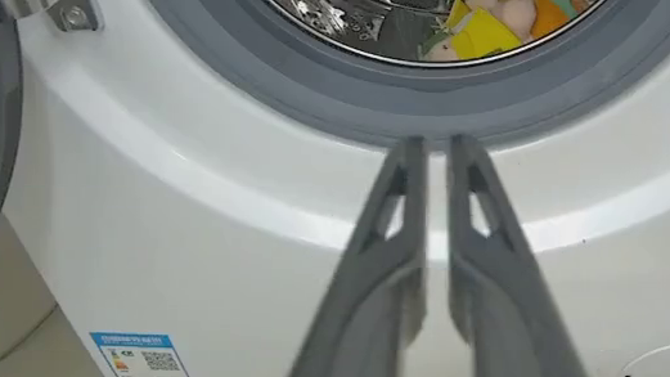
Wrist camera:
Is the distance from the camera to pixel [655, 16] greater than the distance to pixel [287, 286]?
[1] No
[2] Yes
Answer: [1]
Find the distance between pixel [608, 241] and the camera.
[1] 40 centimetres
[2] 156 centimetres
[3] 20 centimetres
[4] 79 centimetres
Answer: [1]
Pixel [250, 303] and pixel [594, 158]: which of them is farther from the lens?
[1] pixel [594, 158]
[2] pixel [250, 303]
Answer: [2]
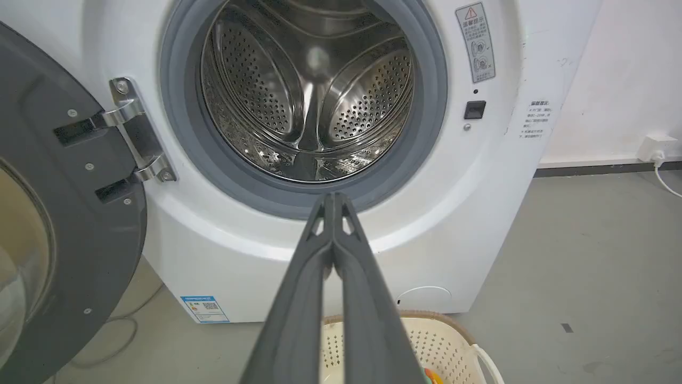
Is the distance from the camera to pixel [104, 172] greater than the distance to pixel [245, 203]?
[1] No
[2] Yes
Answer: [1]
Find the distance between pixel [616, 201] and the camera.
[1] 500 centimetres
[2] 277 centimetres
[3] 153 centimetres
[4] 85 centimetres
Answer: [4]
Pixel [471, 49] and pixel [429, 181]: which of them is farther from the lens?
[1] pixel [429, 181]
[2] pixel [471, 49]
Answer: [1]
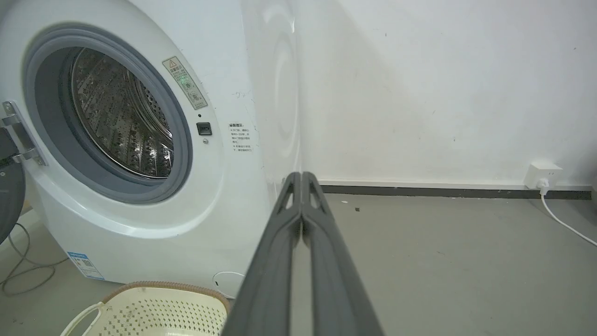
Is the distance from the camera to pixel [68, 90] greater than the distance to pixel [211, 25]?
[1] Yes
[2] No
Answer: [1]
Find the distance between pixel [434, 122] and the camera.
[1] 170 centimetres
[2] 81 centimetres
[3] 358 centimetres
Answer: [2]
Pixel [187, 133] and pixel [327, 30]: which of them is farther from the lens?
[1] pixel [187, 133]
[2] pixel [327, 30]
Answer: [2]
